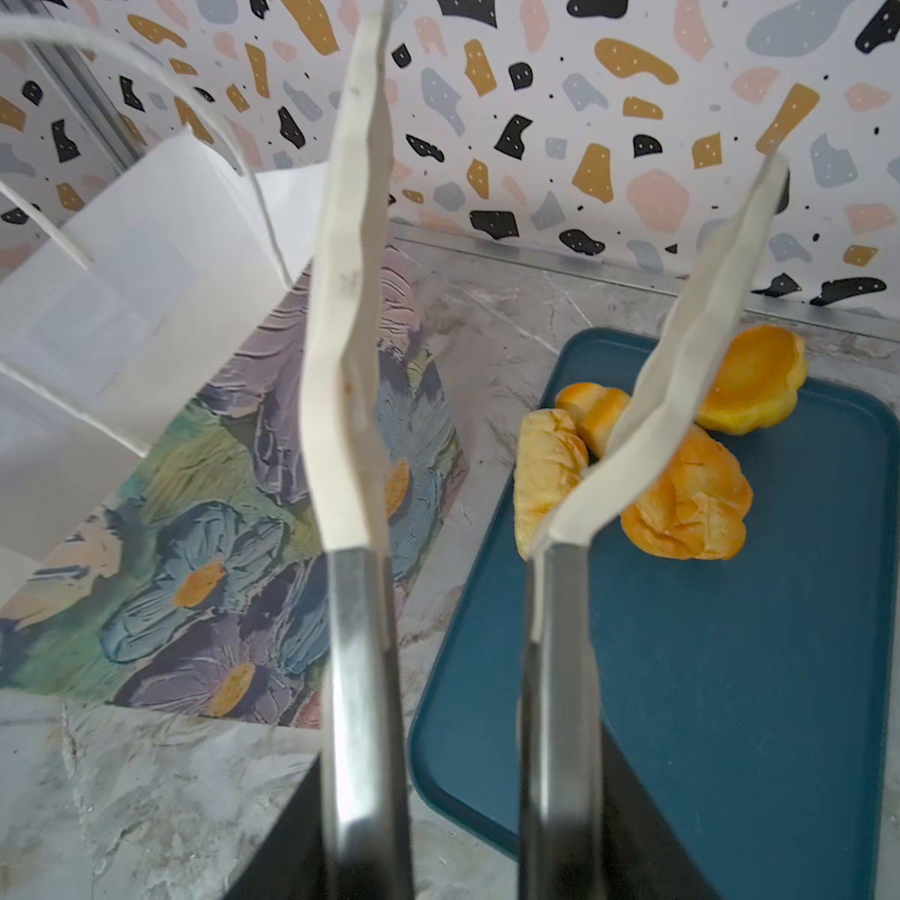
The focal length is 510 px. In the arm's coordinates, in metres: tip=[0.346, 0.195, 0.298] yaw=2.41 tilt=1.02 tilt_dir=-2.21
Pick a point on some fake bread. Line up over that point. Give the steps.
Fake bread: at (688, 500)
Where the gripper would land: (462, 735)
Offset right in the image ~ 0.119 m
Offset up in the image ~ 0.139 m
Image right, in the arm's axes = (cos(yaw), sin(yaw)) = (cos(2.41), sin(2.41)) = (-0.744, 0.668)
Image up, in the arm's axes = (-sin(yaw), cos(yaw)) = (-0.668, -0.744)
Move = offset right * image right + offset up * image up = 0.119 * (-0.744, 0.668) + 0.139 * (-0.668, -0.744) = (-0.181, -0.024) m
Goal = tip + move = (0.346, 0.195) + (-0.181, -0.024) = (0.165, 0.171) m
Length of the move = sqrt((-0.181)**2 + (-0.024)**2) = 0.183 m
Lined up before the move (within 0.02 m)? 0.183 >= 0.02, so no
